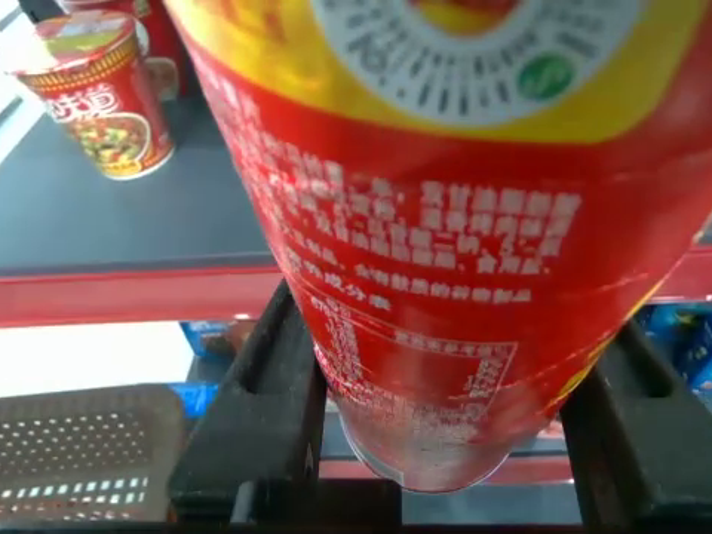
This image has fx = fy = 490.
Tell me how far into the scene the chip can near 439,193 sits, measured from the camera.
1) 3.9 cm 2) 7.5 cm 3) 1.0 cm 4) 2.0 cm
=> 1)
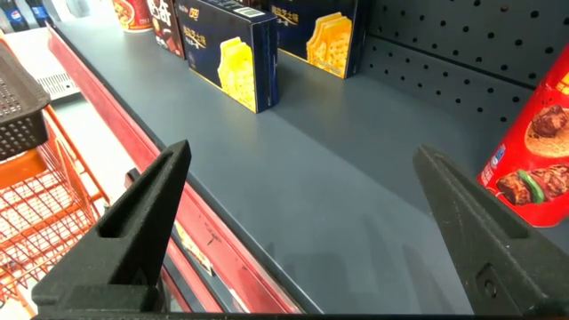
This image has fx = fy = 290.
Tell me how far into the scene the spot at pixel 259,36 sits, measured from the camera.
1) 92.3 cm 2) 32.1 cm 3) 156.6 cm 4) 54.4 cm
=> 2)
